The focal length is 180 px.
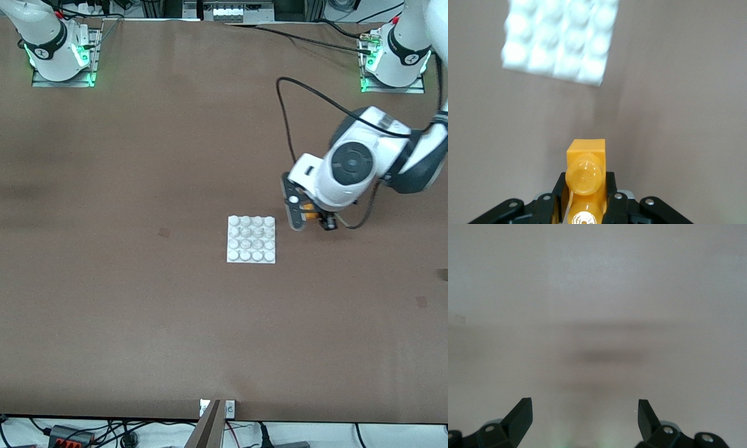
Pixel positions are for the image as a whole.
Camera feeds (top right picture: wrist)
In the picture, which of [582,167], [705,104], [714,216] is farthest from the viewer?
[714,216]

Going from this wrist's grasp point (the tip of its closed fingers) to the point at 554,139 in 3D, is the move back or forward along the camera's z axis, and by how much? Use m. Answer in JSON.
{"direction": "forward", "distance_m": 0.092}

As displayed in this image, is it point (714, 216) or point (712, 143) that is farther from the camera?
point (714, 216)

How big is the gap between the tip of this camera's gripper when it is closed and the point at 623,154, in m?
0.122

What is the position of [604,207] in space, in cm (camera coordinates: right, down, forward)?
(0.4, 7.0, 13.3)

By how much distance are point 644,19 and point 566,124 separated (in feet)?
0.591

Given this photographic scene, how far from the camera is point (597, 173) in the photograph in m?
0.125

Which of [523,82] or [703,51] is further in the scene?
[703,51]

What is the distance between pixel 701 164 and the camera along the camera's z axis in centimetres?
30.0

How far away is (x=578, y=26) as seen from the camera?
0.721 feet

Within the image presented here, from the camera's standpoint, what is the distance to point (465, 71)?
225 mm

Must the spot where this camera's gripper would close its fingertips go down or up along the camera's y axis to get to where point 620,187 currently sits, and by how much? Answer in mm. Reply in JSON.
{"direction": "down", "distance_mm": 54}

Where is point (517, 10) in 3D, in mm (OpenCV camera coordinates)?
(-94, -119, 206)

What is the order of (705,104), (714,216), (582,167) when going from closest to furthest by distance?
(582,167) < (705,104) < (714,216)

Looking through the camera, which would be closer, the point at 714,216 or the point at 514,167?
the point at 514,167

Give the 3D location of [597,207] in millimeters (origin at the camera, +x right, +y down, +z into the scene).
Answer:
(-1, 65, 126)

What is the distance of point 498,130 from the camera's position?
0.796 ft

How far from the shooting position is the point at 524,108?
0.797 feet

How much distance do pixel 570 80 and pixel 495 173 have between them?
16.8cm

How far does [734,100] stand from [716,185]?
5.91 inches

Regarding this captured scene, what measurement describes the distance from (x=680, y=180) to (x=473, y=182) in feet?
1.032

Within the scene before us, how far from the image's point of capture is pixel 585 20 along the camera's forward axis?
21.9 cm

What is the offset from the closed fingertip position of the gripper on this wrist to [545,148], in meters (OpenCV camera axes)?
(-0.065, -0.012, 0.093)

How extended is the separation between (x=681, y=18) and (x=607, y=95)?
150 millimetres

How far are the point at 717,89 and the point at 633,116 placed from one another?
141 millimetres

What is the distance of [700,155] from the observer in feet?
0.974

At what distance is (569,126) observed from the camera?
0.840 feet
